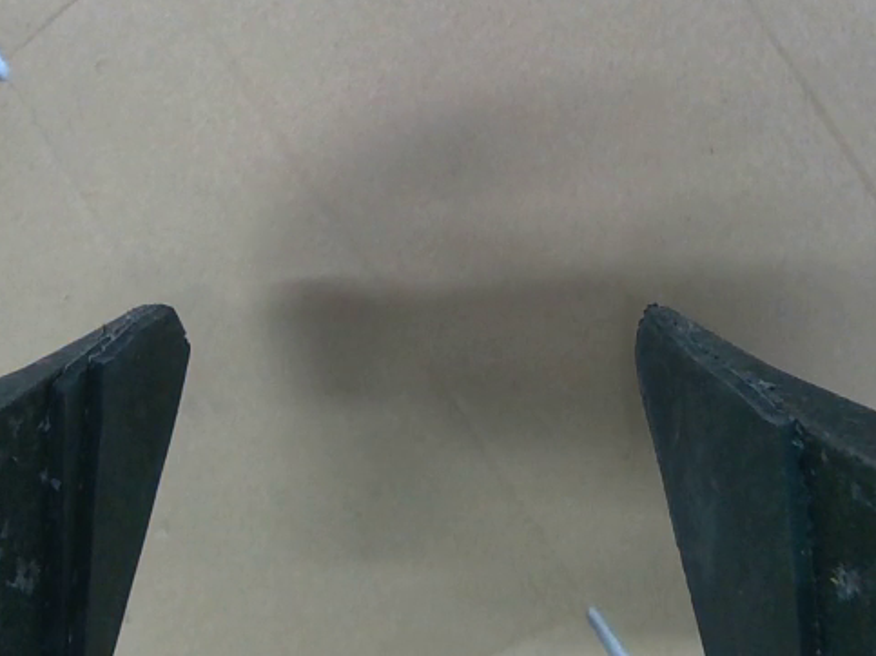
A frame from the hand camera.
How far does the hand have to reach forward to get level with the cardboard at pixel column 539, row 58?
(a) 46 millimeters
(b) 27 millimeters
a
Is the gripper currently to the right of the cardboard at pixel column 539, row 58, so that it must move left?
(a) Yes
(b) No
b
